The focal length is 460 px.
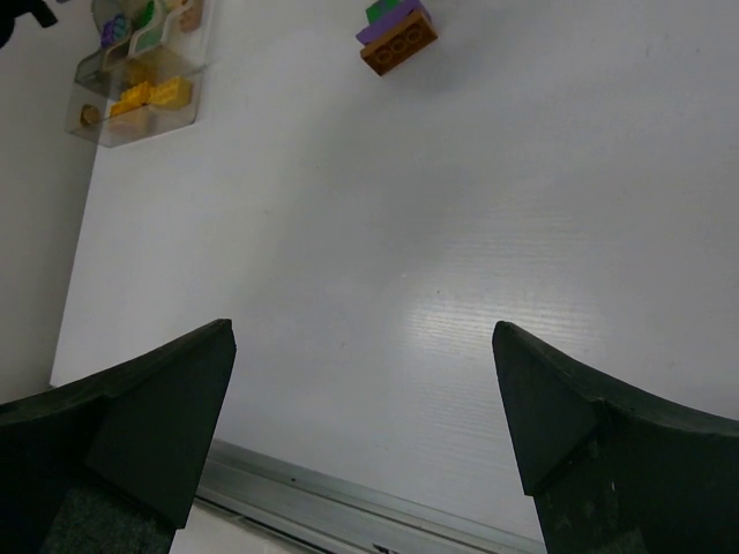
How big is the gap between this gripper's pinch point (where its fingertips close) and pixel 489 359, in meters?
0.196

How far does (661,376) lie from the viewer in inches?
10.34

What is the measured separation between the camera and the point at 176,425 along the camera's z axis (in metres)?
0.108

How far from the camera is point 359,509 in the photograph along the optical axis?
1.192ft

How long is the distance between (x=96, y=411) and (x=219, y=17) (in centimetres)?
66.4

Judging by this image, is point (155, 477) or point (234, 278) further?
point (234, 278)

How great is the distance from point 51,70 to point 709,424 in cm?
95.5

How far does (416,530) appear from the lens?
1.099 ft

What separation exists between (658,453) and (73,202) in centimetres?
89.8

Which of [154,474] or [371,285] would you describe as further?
[371,285]

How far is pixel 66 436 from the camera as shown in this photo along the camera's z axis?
0.232 ft

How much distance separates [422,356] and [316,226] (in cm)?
16.6

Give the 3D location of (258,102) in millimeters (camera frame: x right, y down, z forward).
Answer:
(-141, -199, 524)

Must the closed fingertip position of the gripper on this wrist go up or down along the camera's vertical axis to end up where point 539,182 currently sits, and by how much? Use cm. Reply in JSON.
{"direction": "up", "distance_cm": 8.4}

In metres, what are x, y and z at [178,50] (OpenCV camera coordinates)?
(-0.284, -0.316, 0.633)

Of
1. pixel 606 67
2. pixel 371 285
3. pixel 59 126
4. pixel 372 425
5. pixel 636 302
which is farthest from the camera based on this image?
pixel 59 126

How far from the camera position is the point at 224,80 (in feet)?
1.871

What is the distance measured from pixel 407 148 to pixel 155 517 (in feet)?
1.133

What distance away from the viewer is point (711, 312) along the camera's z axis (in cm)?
25.5

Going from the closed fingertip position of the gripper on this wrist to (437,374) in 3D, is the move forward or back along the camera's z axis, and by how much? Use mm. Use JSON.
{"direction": "forward", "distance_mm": 192}

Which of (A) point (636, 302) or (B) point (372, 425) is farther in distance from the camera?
(B) point (372, 425)

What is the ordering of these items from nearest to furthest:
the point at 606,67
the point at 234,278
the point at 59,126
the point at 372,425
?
1. the point at 606,67
2. the point at 372,425
3. the point at 234,278
4. the point at 59,126

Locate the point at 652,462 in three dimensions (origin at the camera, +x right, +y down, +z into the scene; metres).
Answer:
(0.038, 0.026, 0.062)

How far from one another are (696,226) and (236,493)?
1.463ft

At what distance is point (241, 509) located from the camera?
435mm

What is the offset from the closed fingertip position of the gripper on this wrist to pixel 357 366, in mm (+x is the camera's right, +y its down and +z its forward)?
(-13, 59, 232)

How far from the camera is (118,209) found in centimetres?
66.4
